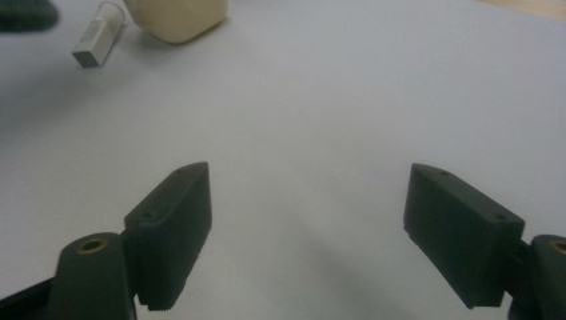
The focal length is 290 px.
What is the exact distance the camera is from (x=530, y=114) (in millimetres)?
196

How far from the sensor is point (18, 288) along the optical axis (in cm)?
15.3

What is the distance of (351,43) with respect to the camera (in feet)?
0.878

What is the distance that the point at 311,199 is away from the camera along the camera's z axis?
171mm

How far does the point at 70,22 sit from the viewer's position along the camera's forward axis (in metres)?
0.348

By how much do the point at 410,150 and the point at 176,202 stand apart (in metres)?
0.159

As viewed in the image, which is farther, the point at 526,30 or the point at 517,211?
the point at 526,30

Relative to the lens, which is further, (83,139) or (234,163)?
(83,139)

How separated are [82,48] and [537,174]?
0.368m

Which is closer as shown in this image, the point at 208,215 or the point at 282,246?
the point at 208,215

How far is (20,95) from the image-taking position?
0.864ft

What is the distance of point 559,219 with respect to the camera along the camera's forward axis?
0.495 ft

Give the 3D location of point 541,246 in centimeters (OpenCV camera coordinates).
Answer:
(5.6, 1.9, 6.3)

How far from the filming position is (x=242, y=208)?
0.171 metres

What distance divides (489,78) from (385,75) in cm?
7.8

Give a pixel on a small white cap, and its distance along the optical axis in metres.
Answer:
(98, 35), 0.280 metres

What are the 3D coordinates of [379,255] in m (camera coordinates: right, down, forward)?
(0.050, 0.049, 0.148)

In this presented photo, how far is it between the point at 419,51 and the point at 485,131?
0.098 meters
